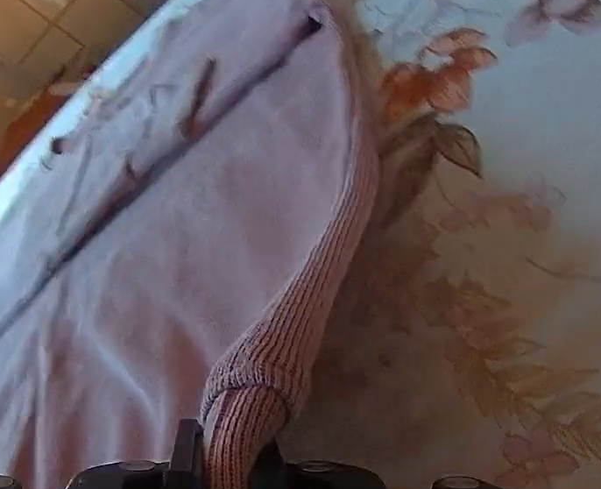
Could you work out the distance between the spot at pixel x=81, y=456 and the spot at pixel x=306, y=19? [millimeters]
289mm
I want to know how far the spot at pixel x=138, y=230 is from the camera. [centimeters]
41.6cm
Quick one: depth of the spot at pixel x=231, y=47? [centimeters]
46.8cm
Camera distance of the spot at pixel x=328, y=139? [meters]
0.308m
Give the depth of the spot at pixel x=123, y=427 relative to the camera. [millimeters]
299mm
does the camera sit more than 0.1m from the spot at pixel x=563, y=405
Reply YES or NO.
YES
